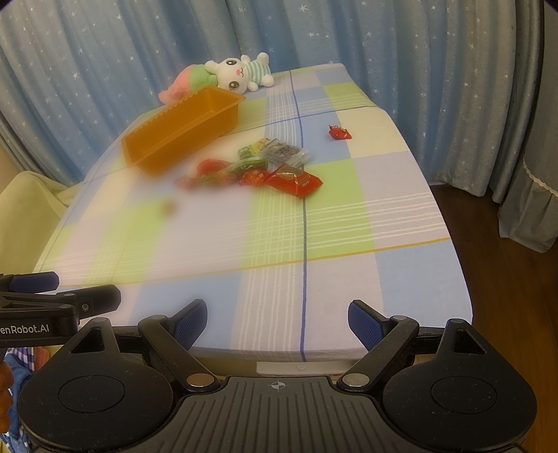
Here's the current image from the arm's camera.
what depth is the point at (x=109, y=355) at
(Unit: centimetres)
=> The picture puts the point at (x=109, y=355) at a depth of 5.7 centimeters.
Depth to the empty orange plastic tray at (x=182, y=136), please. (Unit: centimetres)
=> The depth of the empty orange plastic tray at (x=182, y=136) is 47.5 centimeters.
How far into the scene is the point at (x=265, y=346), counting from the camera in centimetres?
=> From the look of it, the point at (x=265, y=346) is 23.1 centimeters from the camera.
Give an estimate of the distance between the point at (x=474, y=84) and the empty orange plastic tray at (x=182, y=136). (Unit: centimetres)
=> Measured in 3D, the distance from the point at (x=474, y=84) to the empty orange plastic tray at (x=182, y=136) is 118.8 centimeters.
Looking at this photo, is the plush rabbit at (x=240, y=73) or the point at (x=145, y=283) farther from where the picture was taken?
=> Between the plush rabbit at (x=240, y=73) and the point at (x=145, y=283), the greater distance from the camera belongs to the plush rabbit at (x=240, y=73).
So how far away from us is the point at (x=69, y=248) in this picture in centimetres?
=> The picture puts the point at (x=69, y=248) at a depth of 43.8 centimeters.
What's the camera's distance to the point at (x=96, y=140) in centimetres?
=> The camera sees the point at (x=96, y=140) at a depth of 104.2 centimeters.
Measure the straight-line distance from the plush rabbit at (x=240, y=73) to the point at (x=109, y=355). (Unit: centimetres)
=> The Euclidean distance from the plush rabbit at (x=240, y=73) to the point at (x=109, y=355) measures 76.3 centimeters.
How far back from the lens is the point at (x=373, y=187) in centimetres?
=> The point at (x=373, y=187) appears at a camera distance of 33.6 centimeters.
